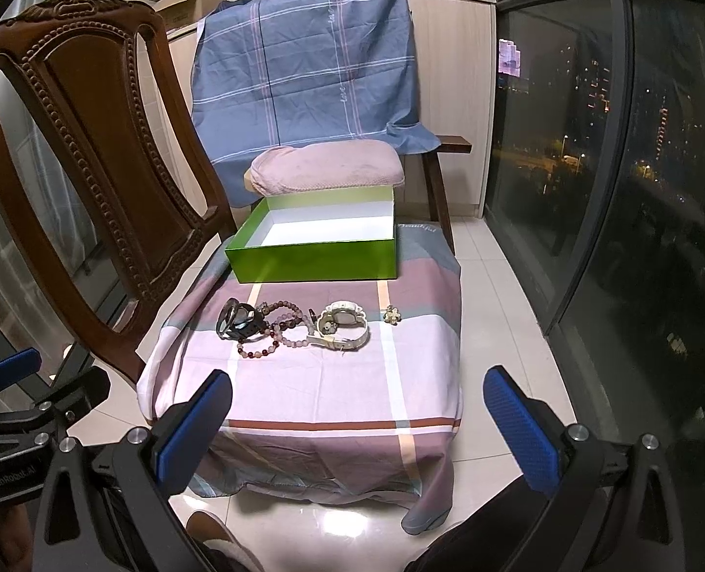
distance from camera to the spot at (280, 294), in cm? Format: JSON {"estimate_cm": 46.7}
distance from camera to the spot at (502, 270), in cm? Format: JSON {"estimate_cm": 110.9}
distance from camera to the spot at (410, 62), in cm? Format: JSON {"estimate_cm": 91.9}
distance from camera to the spot at (180, 266), in cm? Format: JSON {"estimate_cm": 42.8}
distance from camera to the spot at (261, 331), in cm? Format: JSON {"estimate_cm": 40.7}
distance from camera to the spot at (429, 156), in cm? Format: JSON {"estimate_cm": 100.6}
